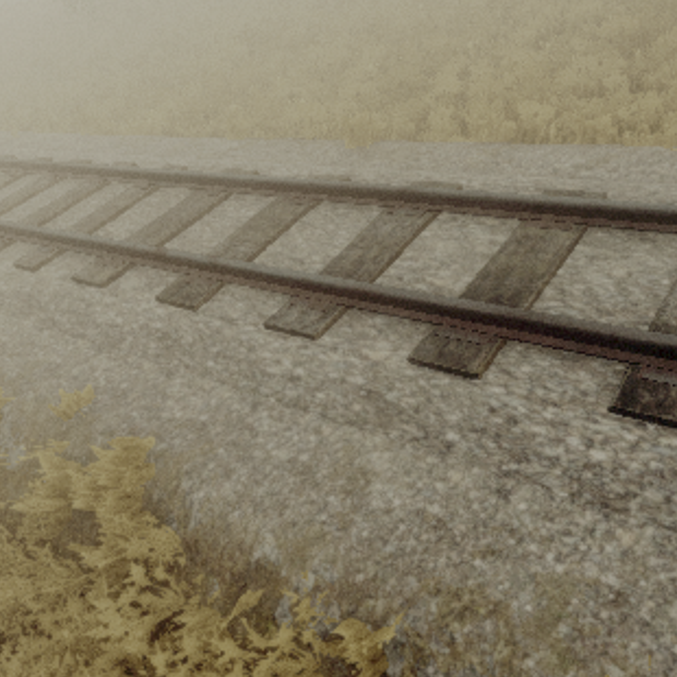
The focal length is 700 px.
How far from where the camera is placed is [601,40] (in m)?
10.3

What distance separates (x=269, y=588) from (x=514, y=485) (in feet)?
5.17

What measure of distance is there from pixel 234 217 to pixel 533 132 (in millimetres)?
3801

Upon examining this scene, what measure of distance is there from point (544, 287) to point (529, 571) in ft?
7.61

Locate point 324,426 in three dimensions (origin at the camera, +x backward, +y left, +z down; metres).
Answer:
(-4.85, 0.10, 0.61)

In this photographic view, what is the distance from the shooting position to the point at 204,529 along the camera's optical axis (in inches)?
181

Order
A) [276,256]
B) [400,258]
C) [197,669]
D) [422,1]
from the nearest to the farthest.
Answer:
[197,669], [400,258], [276,256], [422,1]

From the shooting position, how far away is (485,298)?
5223 mm

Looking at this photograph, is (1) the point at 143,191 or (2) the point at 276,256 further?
(1) the point at 143,191

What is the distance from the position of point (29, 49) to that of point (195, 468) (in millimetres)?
22373

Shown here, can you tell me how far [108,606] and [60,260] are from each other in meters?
4.73

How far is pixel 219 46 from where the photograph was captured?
15.7 meters

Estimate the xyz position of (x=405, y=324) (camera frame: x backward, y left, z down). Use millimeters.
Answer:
(-5301, -504, -113)

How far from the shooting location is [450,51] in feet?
36.3

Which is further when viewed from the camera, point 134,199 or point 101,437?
point 134,199

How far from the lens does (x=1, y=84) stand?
1968 centimetres

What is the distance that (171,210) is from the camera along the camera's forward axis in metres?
8.06

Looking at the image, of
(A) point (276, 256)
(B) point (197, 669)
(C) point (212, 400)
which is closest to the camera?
(B) point (197, 669)

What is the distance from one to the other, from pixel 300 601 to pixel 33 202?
770 cm

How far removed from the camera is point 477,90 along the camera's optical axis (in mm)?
8629

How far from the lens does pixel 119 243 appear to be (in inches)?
285

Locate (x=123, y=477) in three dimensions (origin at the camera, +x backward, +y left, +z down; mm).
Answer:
(-4962, 1526, 978)

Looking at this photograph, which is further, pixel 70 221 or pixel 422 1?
pixel 422 1
